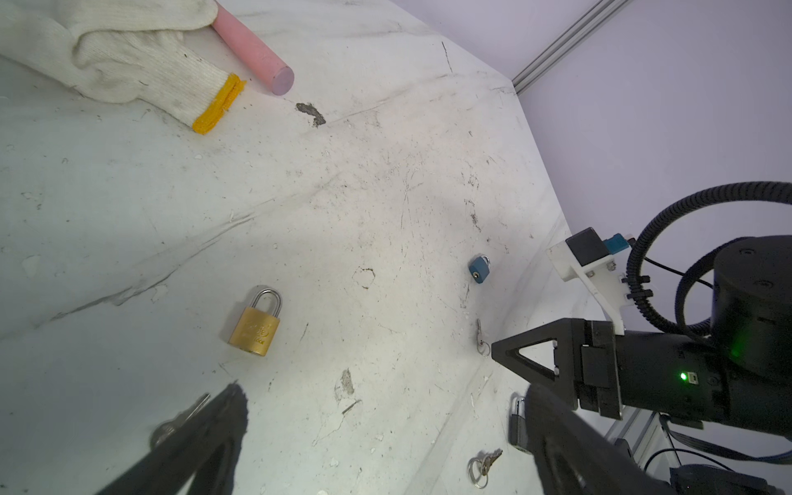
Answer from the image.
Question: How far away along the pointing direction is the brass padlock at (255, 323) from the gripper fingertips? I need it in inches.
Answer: 3.4 inches.

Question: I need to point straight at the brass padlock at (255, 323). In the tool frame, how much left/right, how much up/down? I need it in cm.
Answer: Left: 8.9 centimeters; down: 4.2 centimeters.

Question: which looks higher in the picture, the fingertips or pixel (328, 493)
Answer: The fingertips.

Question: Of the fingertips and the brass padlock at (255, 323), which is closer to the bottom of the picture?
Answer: The fingertips.

